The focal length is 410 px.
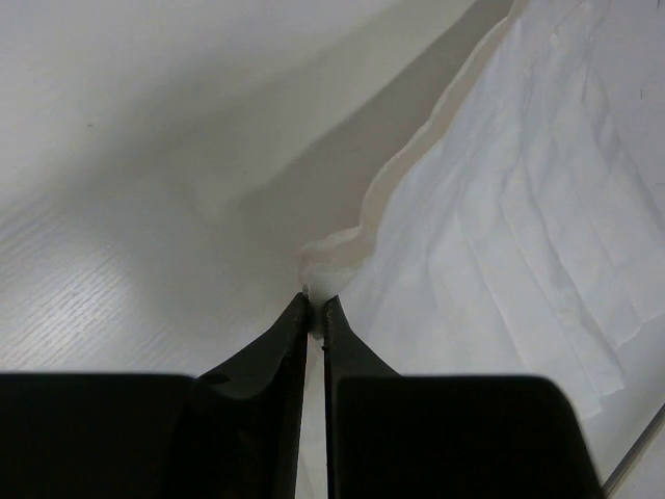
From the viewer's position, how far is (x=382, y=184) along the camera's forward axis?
0.950ft

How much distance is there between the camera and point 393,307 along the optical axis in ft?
1.01

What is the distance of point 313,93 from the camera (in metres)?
0.26

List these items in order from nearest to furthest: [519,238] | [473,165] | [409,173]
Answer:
[409,173]
[473,165]
[519,238]

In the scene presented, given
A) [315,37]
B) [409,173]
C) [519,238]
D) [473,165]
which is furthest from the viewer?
[519,238]

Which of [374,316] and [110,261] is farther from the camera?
[374,316]

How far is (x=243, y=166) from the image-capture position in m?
0.25

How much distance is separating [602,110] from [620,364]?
270 mm

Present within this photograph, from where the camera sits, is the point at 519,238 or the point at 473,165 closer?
the point at 473,165

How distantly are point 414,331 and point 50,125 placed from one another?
0.891 feet

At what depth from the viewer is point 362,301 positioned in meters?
0.29

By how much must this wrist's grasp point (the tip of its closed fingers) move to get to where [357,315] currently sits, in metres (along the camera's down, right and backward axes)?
(0.028, 0.025, -0.148)

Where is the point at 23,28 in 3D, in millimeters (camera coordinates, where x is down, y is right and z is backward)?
(-113, -156, -204)

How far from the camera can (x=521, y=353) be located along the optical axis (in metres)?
0.36

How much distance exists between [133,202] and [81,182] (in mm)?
28

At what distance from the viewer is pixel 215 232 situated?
25.4 cm

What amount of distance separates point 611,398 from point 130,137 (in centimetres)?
52.3

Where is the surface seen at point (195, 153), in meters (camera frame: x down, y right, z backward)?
(-0.060, -0.082, -0.243)

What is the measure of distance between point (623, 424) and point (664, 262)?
0.19m

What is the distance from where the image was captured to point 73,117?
0.712 ft

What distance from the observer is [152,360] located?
0.25 metres

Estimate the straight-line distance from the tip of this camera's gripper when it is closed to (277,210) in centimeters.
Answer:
12.9

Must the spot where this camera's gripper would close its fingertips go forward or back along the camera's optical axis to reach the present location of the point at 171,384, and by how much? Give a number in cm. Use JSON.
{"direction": "back", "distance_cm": 11.6}

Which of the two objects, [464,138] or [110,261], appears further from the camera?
[464,138]

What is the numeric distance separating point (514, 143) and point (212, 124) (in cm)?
23.5

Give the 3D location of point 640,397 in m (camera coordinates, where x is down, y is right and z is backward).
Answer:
(0.166, 0.355, -0.466)

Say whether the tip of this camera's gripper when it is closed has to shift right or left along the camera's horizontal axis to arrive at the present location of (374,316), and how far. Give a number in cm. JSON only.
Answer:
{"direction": "right", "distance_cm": 3.7}
